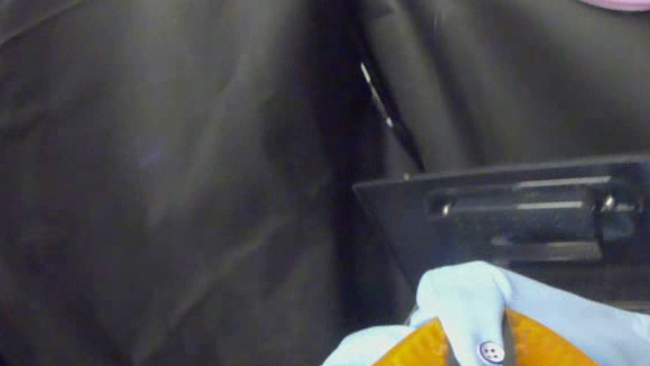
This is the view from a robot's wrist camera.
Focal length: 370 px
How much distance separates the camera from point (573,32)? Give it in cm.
28.8
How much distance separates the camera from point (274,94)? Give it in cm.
39.3
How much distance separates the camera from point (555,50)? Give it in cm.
31.1
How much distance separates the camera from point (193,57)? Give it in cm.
33.9
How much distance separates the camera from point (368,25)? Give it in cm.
43.5
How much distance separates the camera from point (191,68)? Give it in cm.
34.0
